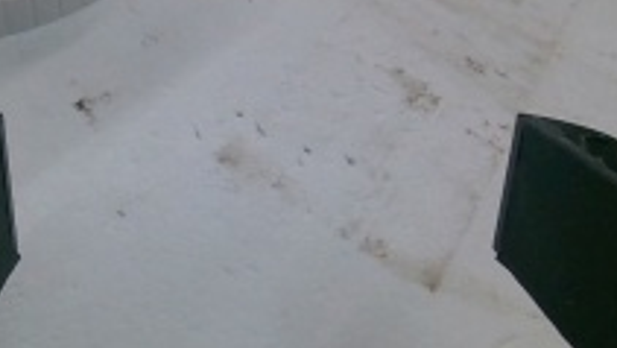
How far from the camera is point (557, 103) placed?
24.6 centimetres

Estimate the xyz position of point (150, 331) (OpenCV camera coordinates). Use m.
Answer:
(-0.040, 0.040, 0.159)

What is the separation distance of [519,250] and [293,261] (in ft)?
0.266

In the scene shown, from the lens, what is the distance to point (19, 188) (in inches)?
6.84

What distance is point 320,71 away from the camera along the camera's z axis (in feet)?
0.757

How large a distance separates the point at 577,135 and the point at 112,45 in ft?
0.537

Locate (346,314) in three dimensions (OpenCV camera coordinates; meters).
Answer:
(0.009, 0.037, 0.175)

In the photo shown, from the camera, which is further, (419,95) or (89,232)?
(419,95)

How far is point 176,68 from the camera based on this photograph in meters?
0.216

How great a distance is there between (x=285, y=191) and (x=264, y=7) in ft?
0.288

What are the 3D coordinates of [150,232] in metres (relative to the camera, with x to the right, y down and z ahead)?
(-0.045, 0.017, 0.176)

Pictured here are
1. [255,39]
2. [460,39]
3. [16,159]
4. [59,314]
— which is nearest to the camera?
[59,314]

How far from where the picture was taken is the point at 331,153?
20.8 centimetres

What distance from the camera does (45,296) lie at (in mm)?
157

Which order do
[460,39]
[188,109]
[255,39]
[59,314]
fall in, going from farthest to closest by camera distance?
[460,39] > [255,39] > [188,109] > [59,314]

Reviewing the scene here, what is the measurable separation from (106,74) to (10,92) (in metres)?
0.032

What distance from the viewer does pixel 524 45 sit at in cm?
26.5

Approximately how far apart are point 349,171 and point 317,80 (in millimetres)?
40

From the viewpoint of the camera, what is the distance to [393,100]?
22.9 cm

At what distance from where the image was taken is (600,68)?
265 mm

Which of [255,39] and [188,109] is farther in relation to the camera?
[255,39]

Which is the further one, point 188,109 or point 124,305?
point 188,109

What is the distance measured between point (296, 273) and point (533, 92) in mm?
124
